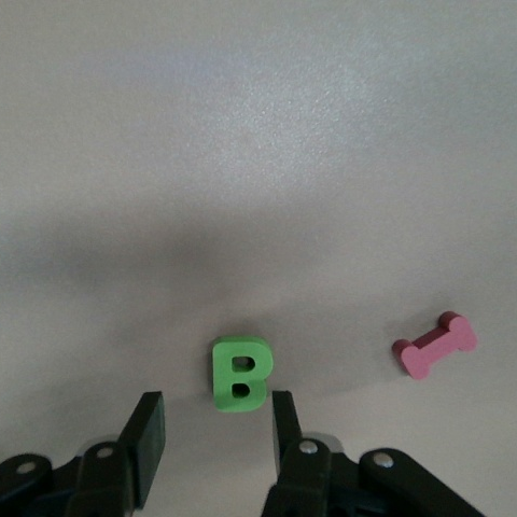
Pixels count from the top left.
Q: how far sideways is the small bright-green plastic letter at x=243, y=360 from the tool tip
Round it.
A: 1 cm to the right.
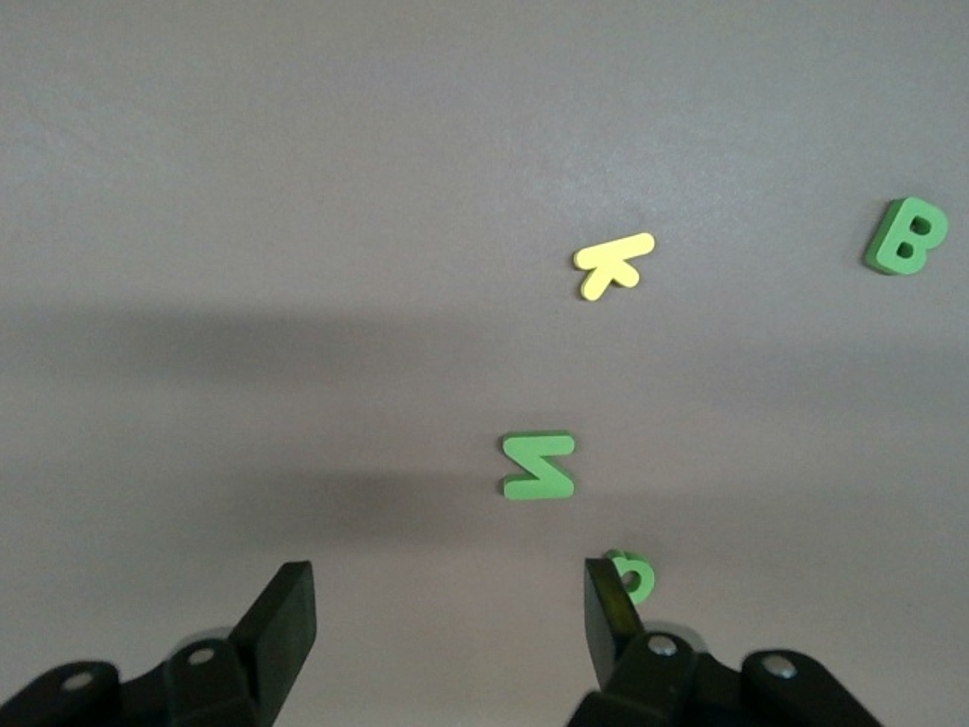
Q: how far sideways is the green zigzag letter at x=530, y=450 from the tool tip
A) 3 cm to the left
B) 3 cm to the right
A: B
